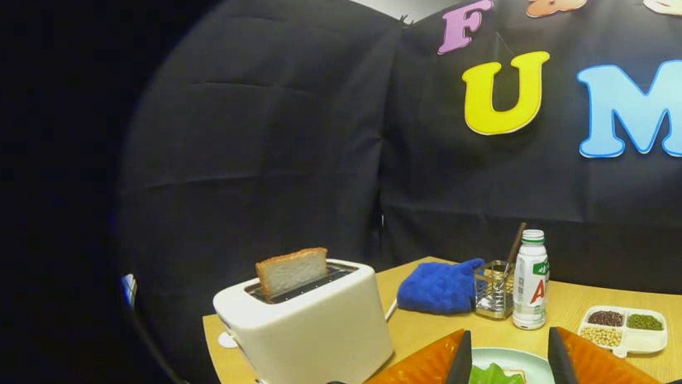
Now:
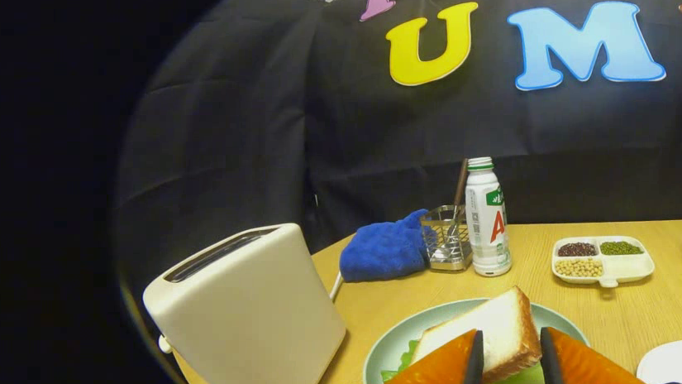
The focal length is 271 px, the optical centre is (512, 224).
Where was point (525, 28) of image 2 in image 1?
[593, 88]
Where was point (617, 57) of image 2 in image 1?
[679, 129]
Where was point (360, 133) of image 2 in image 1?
[432, 171]
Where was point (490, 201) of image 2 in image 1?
[536, 271]
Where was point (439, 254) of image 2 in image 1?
[485, 302]
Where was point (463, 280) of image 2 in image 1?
[500, 328]
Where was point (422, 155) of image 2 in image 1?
[487, 203]
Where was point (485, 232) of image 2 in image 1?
[527, 294]
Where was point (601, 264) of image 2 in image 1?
[621, 335]
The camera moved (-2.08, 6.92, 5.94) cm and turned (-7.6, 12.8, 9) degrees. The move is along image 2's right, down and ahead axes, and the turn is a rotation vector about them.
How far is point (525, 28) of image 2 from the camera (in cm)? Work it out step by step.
Same point in image 1: (593, 88)
Lens distortion: too large to triangulate
Estimated depth: about 51.5 cm
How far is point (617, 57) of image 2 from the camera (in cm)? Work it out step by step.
Same point in image 1: (679, 129)
Lens distortion: too large to triangulate
Estimated depth: about 48.2 cm
